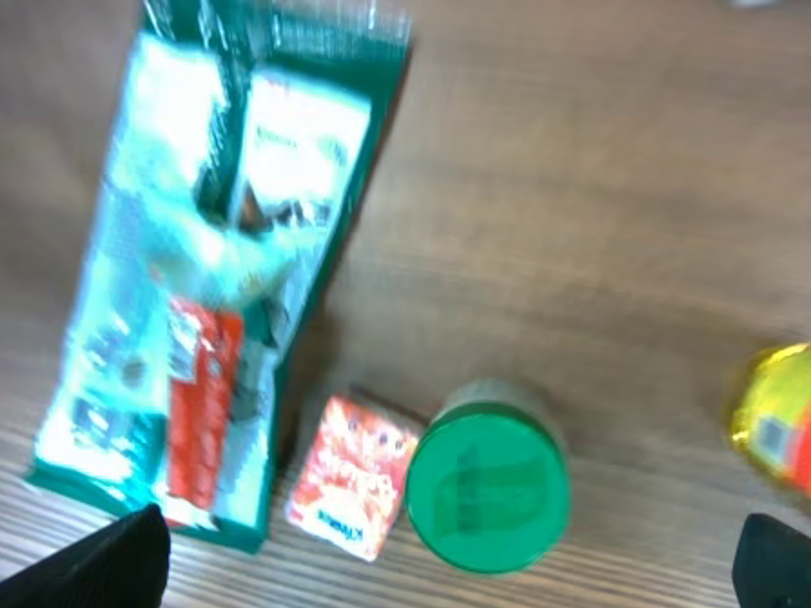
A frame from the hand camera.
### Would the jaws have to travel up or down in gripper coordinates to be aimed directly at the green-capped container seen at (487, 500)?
Down.

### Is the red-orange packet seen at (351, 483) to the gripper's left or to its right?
Left.

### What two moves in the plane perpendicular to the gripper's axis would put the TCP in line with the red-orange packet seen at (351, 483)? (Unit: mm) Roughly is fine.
52mm left and 125mm down.

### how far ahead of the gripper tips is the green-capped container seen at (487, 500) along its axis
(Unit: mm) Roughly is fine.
~108mm.

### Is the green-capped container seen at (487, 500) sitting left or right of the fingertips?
Right.

